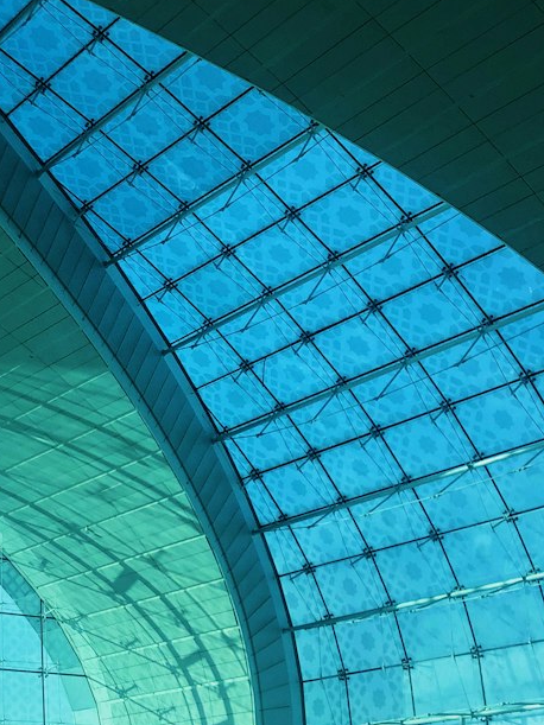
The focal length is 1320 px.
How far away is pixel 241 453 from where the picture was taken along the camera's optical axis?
113 ft

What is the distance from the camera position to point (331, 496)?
3400 cm

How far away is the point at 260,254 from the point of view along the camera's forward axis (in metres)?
29.4

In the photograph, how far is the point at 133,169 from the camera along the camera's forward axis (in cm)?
2807

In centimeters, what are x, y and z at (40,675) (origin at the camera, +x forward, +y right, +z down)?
(3905, -683, 923)

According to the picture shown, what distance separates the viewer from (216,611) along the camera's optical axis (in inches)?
1428

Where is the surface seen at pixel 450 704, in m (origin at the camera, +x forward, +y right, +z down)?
(33.76, 4.44, 8.54)

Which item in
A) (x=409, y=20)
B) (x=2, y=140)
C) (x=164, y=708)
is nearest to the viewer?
(x=409, y=20)

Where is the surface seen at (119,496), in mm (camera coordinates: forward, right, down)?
(35103, -4068, 3561)

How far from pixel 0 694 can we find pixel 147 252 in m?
15.2

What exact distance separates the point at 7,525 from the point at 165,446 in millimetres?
7878

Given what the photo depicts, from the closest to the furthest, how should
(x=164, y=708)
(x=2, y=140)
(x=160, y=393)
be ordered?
1. (x=2, y=140)
2. (x=160, y=393)
3. (x=164, y=708)

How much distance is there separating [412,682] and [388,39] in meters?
21.3

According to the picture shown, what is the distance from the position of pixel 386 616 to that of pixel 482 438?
6.42 m

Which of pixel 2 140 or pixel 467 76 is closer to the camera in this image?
pixel 467 76

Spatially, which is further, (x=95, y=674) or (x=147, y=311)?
(x=95, y=674)

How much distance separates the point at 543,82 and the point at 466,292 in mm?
11152

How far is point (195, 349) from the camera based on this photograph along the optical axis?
32.4 m

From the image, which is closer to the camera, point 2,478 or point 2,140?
point 2,140

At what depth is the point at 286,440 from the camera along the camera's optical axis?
3359 cm

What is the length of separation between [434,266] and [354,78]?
10.4m

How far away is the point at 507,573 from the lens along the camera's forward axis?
32.3 m

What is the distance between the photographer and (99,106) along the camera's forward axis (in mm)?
26556
